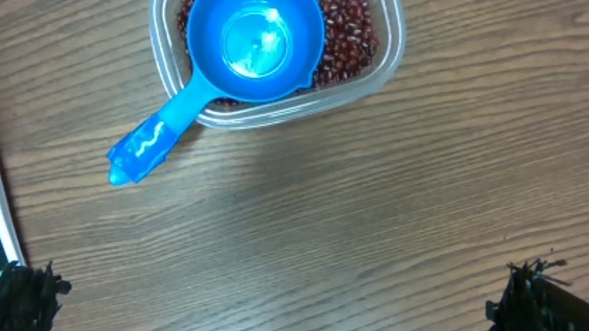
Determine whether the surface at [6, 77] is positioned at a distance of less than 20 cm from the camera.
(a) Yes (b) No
(b) No
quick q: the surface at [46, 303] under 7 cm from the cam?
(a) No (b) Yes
(a) No
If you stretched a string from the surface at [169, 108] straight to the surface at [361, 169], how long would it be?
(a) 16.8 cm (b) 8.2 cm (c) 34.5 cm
(a) 16.8 cm
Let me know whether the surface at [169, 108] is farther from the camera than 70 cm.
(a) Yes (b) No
(b) No
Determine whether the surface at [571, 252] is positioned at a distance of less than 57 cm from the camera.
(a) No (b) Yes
(b) Yes
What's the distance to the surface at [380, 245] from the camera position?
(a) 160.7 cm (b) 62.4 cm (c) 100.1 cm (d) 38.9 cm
(d) 38.9 cm
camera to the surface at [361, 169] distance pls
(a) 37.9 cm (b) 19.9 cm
(a) 37.9 cm
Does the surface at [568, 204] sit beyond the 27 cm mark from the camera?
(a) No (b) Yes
(b) Yes
